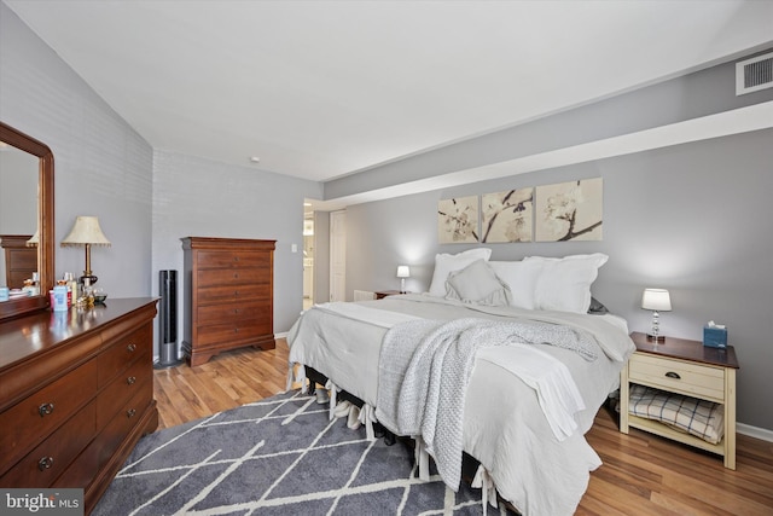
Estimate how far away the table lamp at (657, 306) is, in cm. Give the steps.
Opposite edges: (656, 288), (656, 342)
Physical span ~ 40.0 cm
Span in pixels = 342 - 288 = 54 px
Focal length ~ 330 px
Depth = focal length * physical span / span in pixels = 330 * 40.0 / 54 = 244.4 cm
